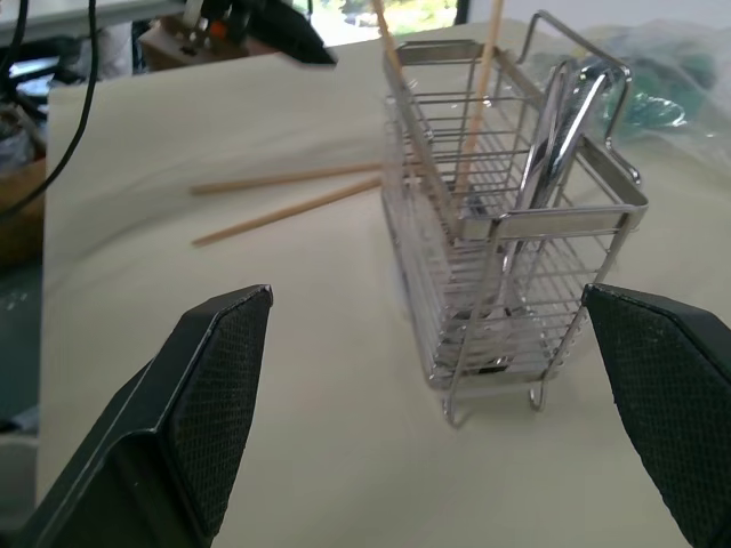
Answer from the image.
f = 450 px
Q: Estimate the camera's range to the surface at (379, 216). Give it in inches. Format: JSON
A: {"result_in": 16.1}
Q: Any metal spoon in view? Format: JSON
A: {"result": true}
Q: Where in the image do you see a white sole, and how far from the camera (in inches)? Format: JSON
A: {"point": null, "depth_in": null}
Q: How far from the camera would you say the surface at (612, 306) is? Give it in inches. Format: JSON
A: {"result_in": 3.6}
